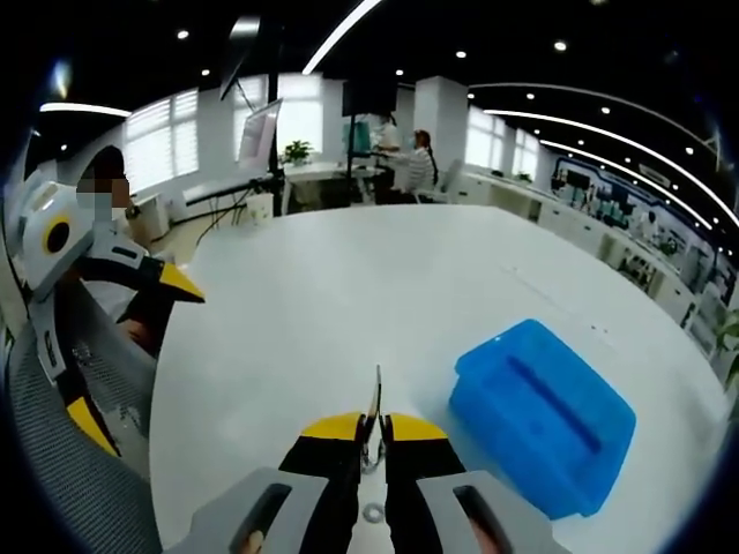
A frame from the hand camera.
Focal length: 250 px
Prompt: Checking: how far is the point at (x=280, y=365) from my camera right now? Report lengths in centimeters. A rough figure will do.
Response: 22

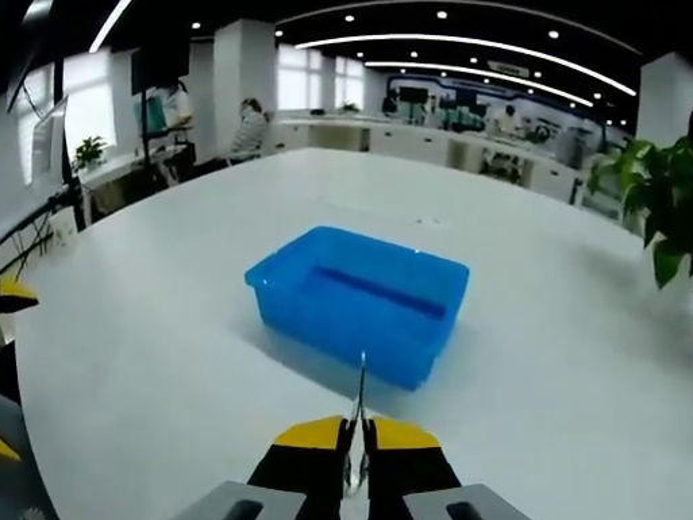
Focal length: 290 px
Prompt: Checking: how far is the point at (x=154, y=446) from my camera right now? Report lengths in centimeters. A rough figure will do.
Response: 14

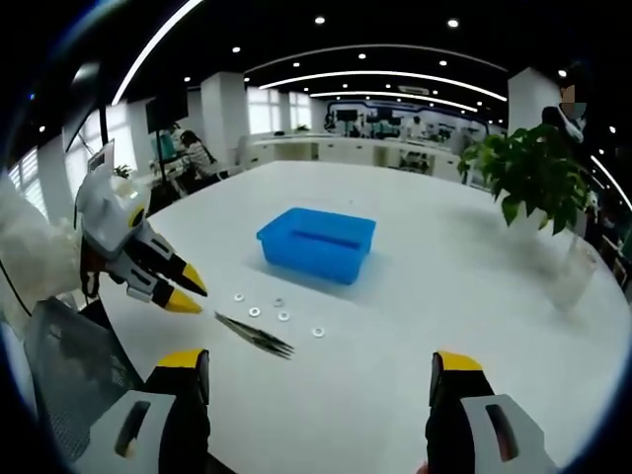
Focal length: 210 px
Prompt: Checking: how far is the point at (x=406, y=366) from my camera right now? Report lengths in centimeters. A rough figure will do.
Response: 19

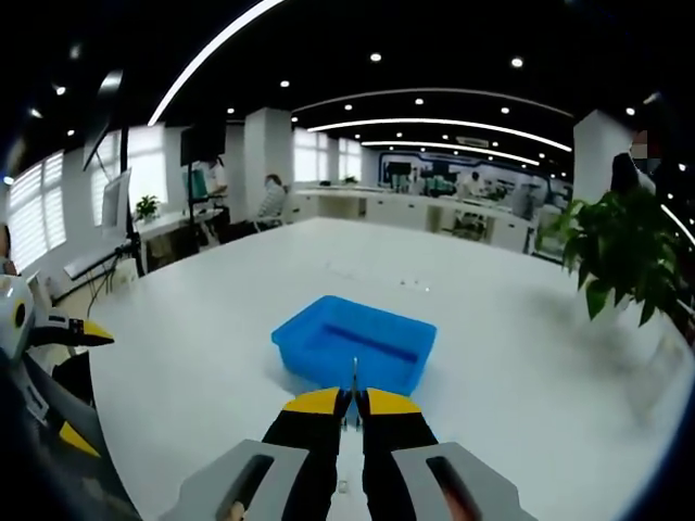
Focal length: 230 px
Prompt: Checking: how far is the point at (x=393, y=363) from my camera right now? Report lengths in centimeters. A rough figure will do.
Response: 28

